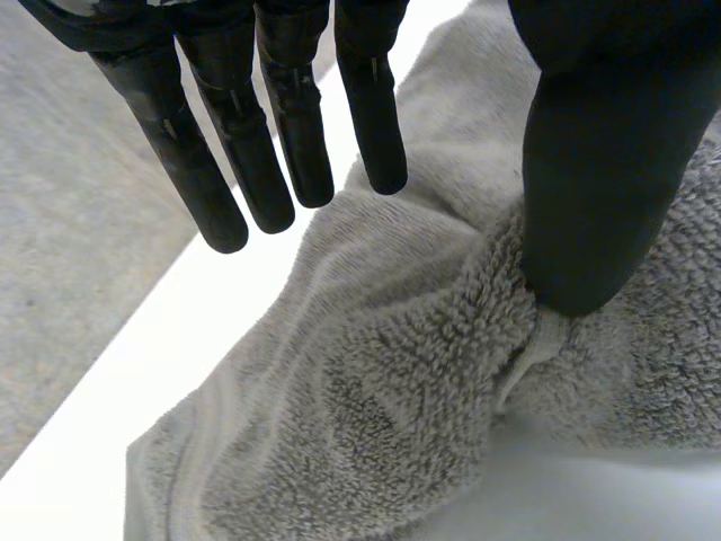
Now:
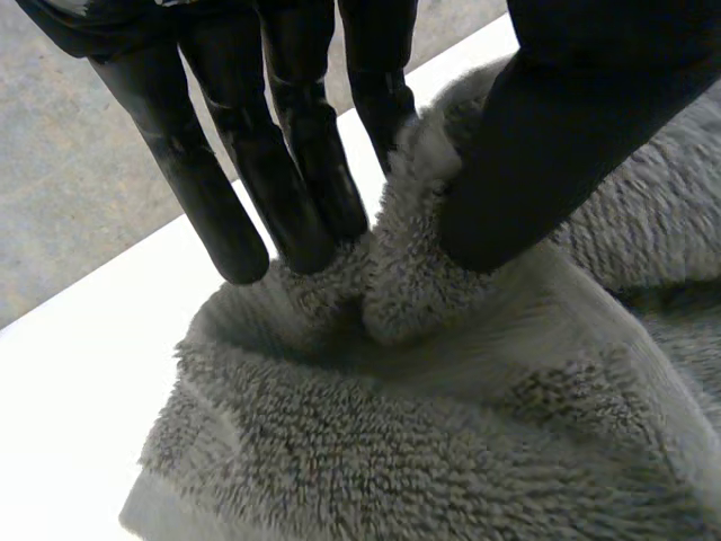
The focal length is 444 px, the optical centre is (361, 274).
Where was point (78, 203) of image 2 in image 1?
out of view
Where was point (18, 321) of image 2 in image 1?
out of view
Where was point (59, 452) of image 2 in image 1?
out of view
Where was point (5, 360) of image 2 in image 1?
out of view
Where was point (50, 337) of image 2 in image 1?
out of view
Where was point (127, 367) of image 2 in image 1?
out of view
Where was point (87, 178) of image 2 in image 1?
out of view
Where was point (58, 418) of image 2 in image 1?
out of view
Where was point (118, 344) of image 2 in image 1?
out of view
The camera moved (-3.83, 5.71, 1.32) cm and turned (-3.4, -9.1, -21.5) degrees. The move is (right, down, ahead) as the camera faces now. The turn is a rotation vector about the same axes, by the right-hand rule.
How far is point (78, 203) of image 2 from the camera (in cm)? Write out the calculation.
Same point in image 1: out of view, so can't triangulate
Depth ≈ 54.1 cm
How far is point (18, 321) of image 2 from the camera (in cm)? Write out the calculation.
Same point in image 1: out of view, so can't triangulate
Depth ≈ 54.2 cm
